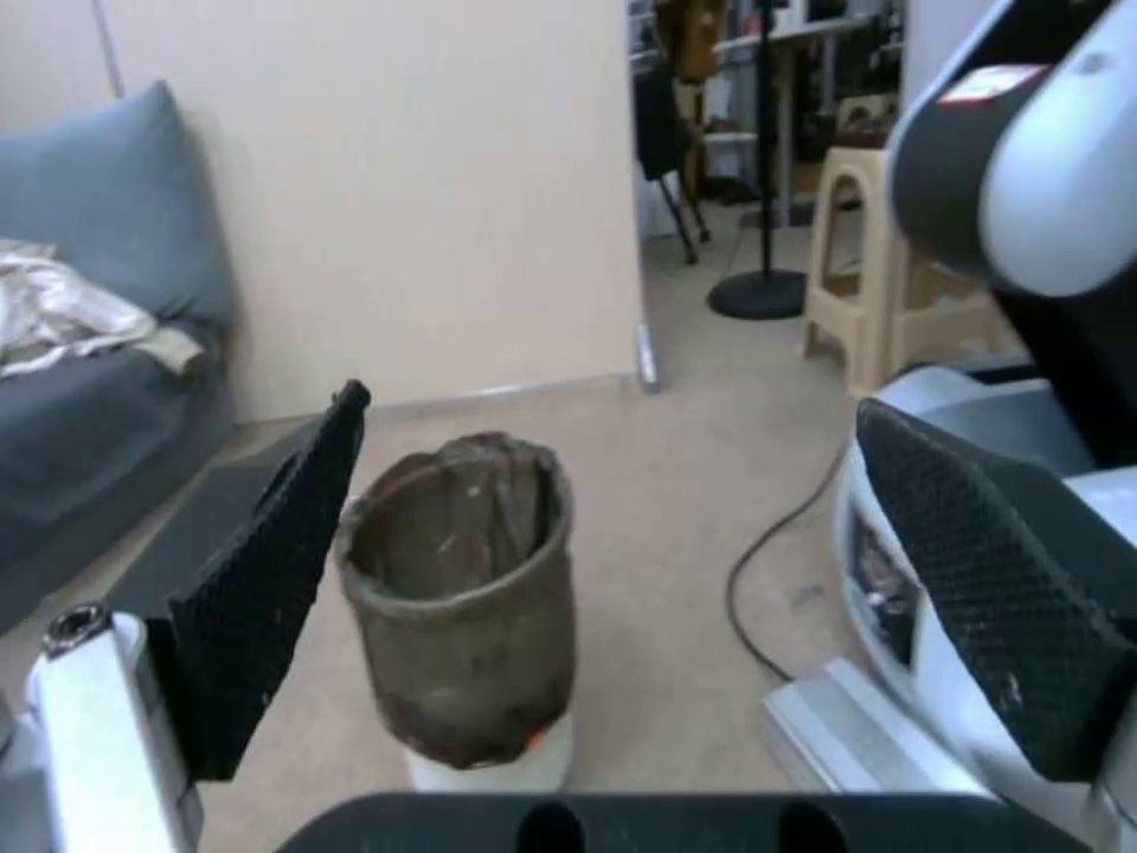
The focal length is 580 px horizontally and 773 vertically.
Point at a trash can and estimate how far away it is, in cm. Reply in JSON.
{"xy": [451, 549], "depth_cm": 72.2}
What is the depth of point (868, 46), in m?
4.056
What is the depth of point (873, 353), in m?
1.278
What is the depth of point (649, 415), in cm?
137.5
